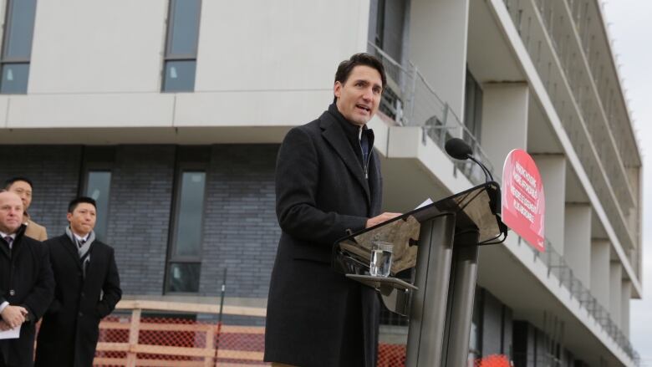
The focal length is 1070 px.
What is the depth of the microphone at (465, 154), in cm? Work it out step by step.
Edges: (444, 145), (494, 179)
Real span across the view ≈ 24.9 cm
Span in the image = √((494 − 444)² + (179 − 145)²) = 60 px
Depth = focal length × real span ÷ span in the image = 1070 × 24.9 ÷ 60 = 444.1 cm
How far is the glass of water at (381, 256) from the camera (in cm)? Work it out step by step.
Edges: (383, 241), (379, 276)
Real span across the view ≈ 12.9 cm
Span in the image = √((383 − 379)² + (276 − 241)²) = 35 px
Depth = focal length × real span ÷ span in the image = 1070 × 12.9 ÷ 35 = 394.4 cm
